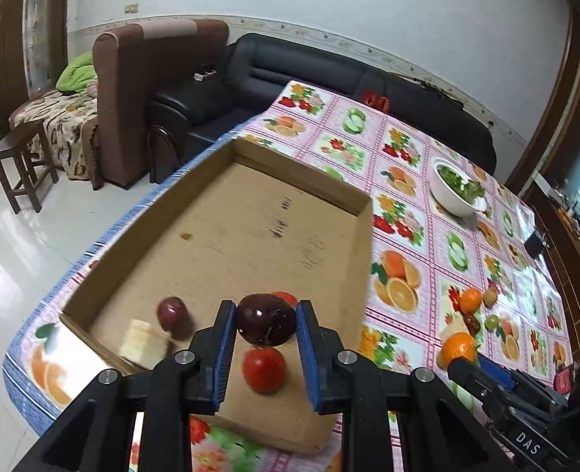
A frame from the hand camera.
Which one is deeper in the image, point <231, 18> or the smaller dark red plum at pixel <172, 312>?
Point <231, 18>

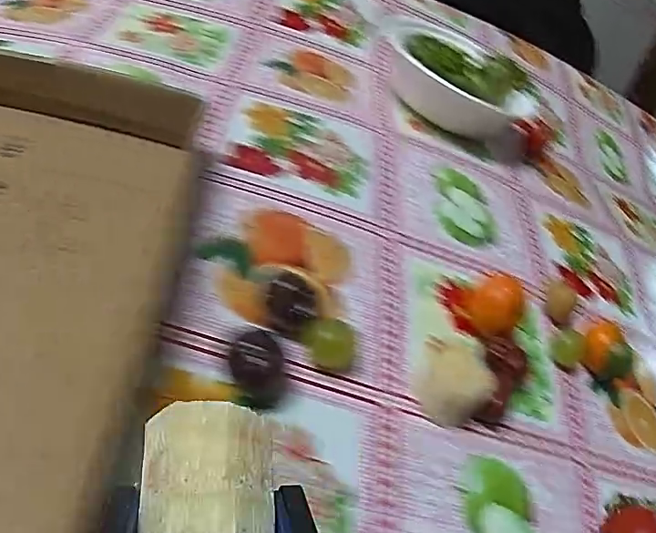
Which one is deeper in the image, point <27, 453> or the pale cane chunk at pixel <207, 489>?
Point <27, 453>

